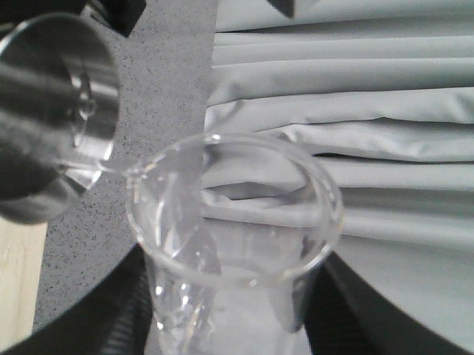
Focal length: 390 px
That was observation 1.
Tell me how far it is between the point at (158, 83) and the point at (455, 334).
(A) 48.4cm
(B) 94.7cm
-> A
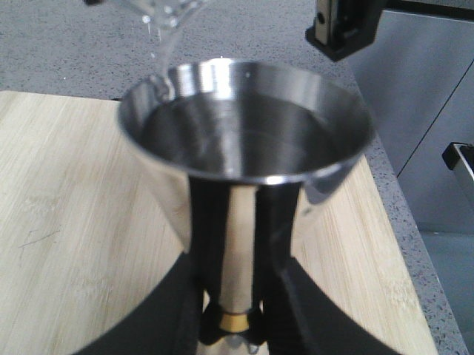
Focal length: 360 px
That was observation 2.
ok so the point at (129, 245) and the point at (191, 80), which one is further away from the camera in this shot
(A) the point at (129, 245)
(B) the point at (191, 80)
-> A
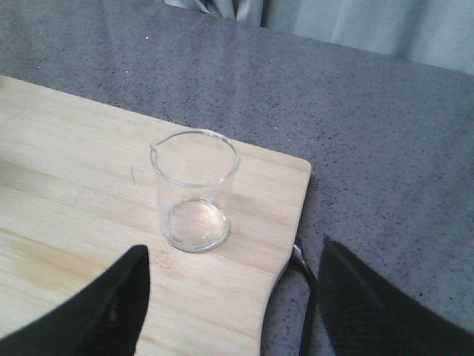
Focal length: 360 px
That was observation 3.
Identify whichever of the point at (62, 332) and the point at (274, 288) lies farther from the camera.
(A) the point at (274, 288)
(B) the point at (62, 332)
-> A
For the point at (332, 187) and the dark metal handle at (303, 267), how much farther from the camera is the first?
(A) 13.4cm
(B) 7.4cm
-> B
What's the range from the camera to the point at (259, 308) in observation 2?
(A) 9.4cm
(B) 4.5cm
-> A
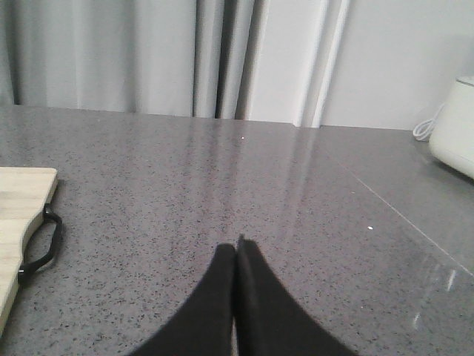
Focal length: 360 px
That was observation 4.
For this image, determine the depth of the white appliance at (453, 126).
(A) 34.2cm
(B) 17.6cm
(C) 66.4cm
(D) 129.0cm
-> C
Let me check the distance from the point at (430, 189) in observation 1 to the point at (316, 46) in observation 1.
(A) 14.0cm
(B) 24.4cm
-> B
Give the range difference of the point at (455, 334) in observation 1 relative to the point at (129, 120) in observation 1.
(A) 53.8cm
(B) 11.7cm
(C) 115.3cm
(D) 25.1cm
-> B
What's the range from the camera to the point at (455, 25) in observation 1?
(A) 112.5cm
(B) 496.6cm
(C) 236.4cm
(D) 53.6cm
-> D
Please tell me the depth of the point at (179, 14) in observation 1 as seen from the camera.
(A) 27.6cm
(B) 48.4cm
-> B
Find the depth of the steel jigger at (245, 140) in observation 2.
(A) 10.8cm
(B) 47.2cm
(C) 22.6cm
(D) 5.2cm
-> A
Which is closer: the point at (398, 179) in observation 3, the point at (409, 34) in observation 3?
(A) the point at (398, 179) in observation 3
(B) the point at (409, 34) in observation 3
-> A
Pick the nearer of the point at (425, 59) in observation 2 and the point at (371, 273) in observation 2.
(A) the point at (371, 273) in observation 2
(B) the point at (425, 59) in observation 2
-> A
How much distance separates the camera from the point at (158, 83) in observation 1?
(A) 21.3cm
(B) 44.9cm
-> B
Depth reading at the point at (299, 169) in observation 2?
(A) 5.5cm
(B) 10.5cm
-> B
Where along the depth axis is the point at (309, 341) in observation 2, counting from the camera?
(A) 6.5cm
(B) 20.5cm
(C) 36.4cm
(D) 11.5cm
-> A
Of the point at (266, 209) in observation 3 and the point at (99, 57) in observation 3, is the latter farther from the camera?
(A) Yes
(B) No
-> A
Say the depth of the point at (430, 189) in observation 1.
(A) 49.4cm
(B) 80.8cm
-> A
